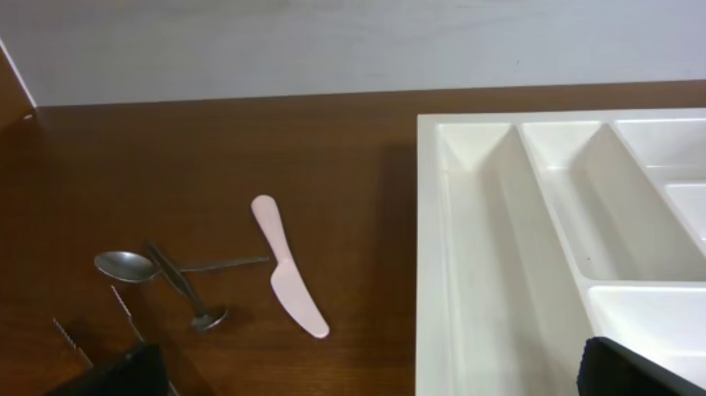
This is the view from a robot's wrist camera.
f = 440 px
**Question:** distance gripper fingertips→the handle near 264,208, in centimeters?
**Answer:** 32.5 centimeters

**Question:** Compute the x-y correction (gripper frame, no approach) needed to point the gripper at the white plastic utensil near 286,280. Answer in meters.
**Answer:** left by 0.068 meters, down by 0.120 meters

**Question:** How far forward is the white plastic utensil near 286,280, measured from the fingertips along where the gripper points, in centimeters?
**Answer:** 19.9 centimeters

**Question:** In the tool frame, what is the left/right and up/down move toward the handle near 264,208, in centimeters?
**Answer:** left by 10.3 centimeters, down by 10.4 centimeters

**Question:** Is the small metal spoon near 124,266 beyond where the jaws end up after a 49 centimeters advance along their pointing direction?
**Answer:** no

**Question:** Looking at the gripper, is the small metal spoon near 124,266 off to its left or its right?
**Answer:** left

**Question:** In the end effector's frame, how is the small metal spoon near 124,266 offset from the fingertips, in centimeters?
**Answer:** left by 20.2 centimeters, down by 12.2 centimeters, forward by 22.0 centimeters

